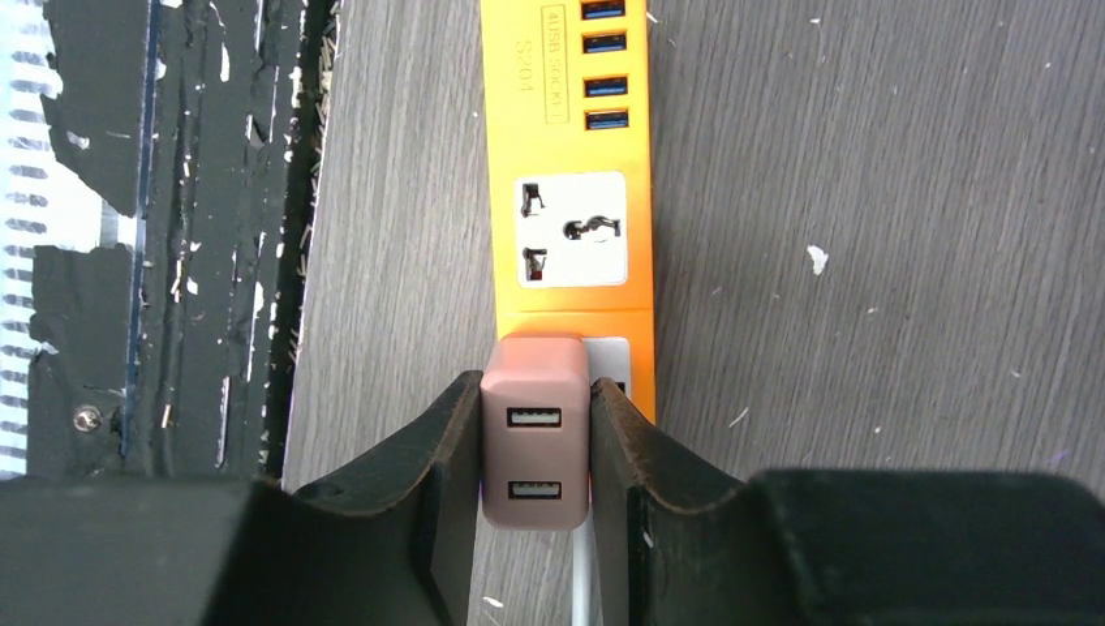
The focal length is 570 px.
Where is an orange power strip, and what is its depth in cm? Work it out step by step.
Position in the image: (566, 48)
Edges: (492, 213), (650, 209)
Apparent size = √((650 − 492)² + (213 − 209)²) = 158 px
Real size ≈ 4.7 cm
Depth = focal length × real size / apparent size = 570 × 4.7 / 158 = 17.0 cm
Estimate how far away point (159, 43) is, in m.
0.22
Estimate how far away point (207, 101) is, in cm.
21.9
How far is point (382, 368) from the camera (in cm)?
22.4
